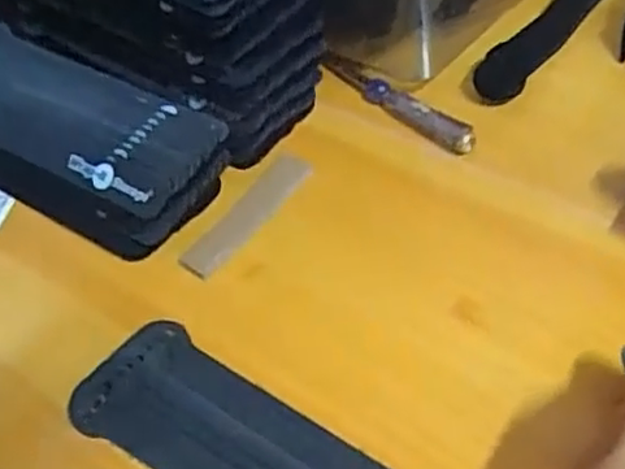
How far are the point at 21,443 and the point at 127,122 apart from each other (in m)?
0.18

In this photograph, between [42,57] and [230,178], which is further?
[42,57]

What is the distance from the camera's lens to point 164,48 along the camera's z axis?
0.44 metres

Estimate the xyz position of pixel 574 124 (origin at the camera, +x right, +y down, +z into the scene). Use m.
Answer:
(0.145, -0.061, 0.431)

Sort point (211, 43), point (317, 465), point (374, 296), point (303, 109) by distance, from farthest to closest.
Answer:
point (303, 109), point (211, 43), point (374, 296), point (317, 465)

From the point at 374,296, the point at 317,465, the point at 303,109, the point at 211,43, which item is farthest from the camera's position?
the point at 303,109

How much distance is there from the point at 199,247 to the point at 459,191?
0.454 ft

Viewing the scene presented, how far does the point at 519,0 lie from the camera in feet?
1.70

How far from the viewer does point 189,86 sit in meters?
0.46

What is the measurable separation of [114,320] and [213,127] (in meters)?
0.11

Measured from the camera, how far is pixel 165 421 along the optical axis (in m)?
0.35

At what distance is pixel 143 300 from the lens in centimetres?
39.6

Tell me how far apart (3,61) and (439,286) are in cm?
29.0

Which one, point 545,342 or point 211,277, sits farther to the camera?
point 211,277

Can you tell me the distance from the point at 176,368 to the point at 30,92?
0.663 ft

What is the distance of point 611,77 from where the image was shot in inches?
18.24

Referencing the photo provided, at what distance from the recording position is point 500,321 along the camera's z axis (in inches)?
14.08

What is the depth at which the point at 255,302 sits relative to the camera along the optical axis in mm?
391

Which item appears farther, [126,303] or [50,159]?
[50,159]

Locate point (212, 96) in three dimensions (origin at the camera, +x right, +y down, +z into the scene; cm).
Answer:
(-5.4, -7.5, 44.7)

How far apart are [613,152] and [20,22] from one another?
37.2cm

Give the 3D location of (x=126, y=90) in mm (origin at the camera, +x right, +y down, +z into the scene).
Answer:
(-105, -82, 468)

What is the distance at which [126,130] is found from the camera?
0.44 metres
